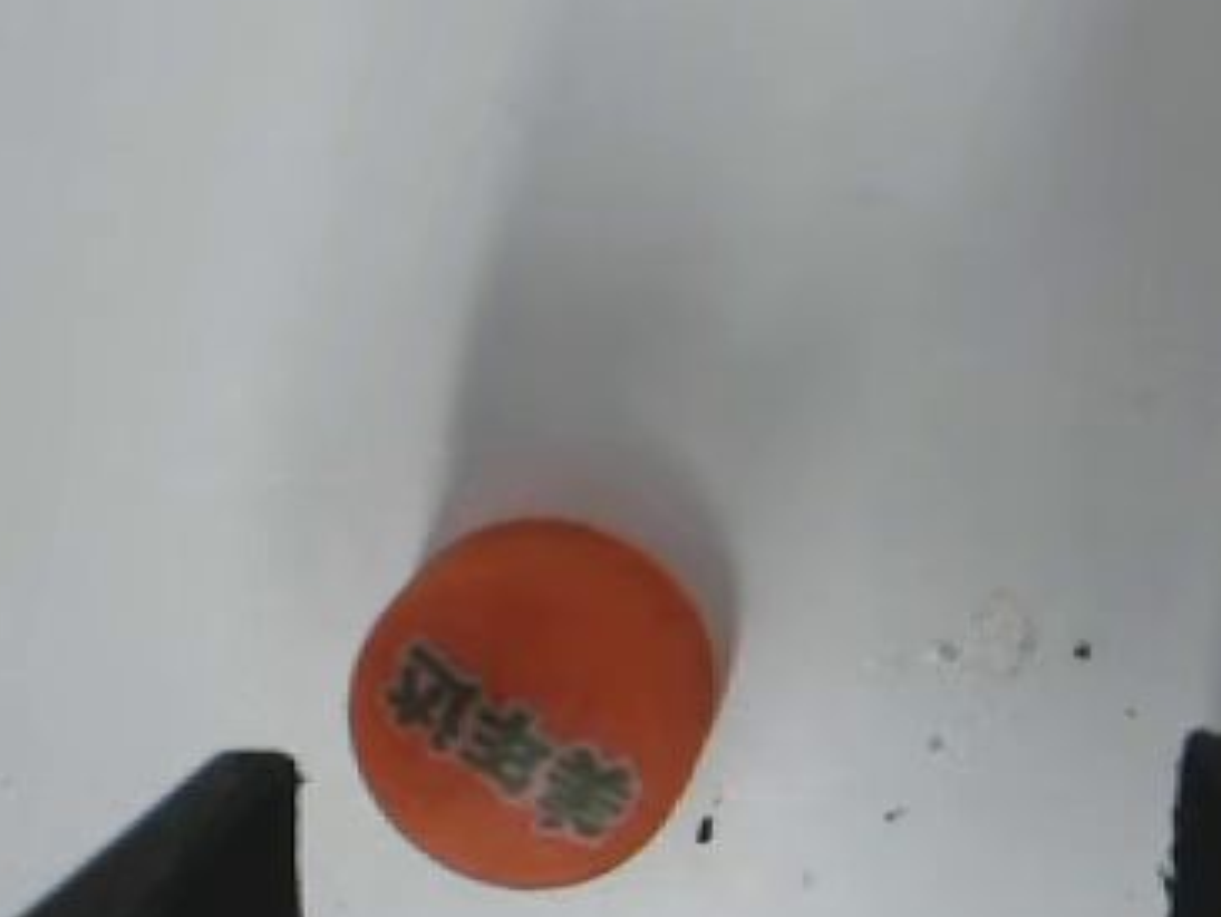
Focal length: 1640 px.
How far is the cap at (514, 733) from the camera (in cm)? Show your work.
Real size ≈ 2.9 cm
Opposite edges: (438, 861), (631, 540)
Apparent size = √((631 - 438)² + (861 - 540)²) = 375 px
Distance from the camera = focal length · real size / apparent size = 1640 · 2.9 / 375 = 12.7 cm
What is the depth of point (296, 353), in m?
0.132
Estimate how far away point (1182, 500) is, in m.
0.118
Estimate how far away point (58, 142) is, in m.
0.134
